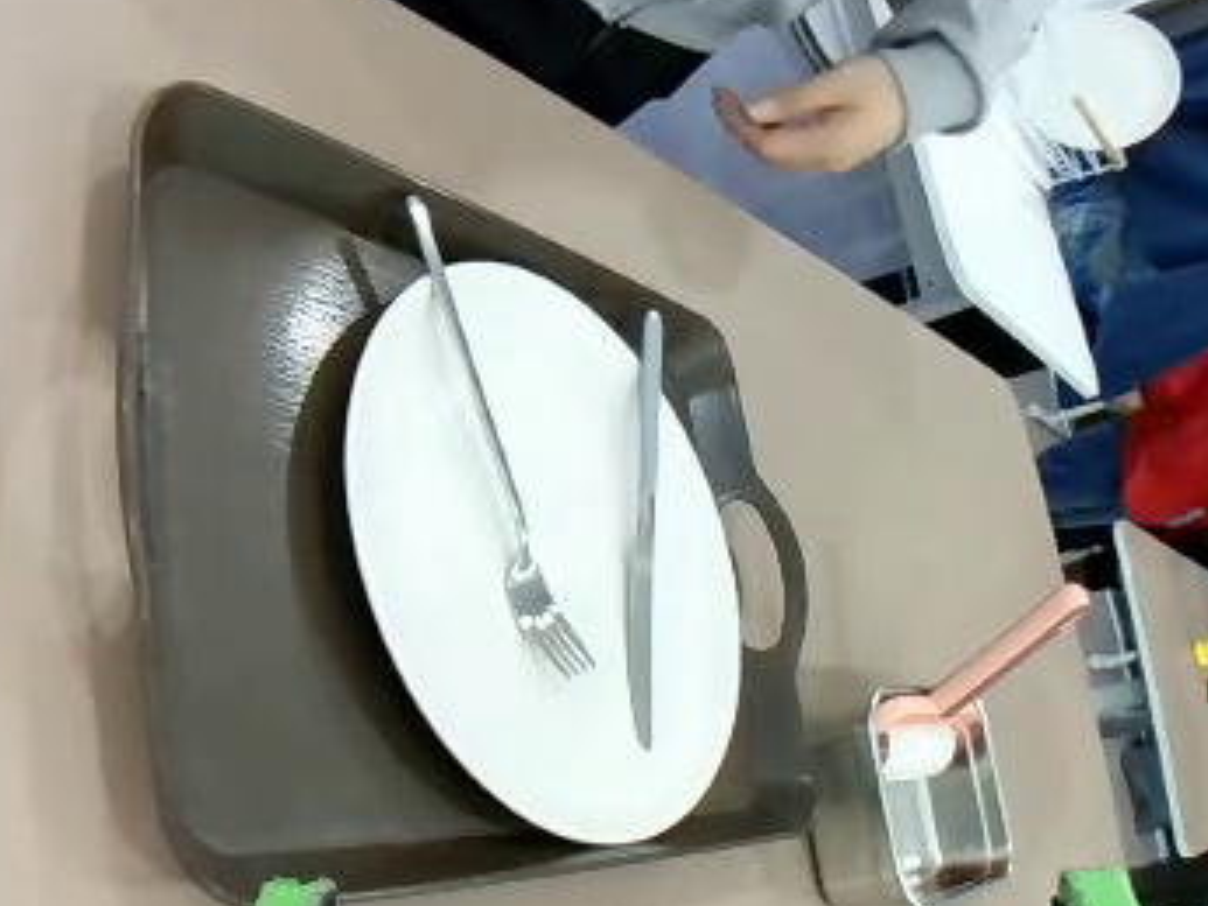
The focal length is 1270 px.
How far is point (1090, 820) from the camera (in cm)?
114.0
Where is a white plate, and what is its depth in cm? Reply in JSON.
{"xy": [537, 736], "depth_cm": 50.1}
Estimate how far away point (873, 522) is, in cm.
88.7
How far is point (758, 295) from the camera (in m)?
0.825
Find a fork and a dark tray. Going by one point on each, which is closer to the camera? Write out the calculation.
Fork: pixel (537, 620), depth ~ 51.6 cm
Dark tray: pixel (299, 760), depth ~ 41.0 cm
Comparison: 41.0 < 51.6
Answer: dark tray
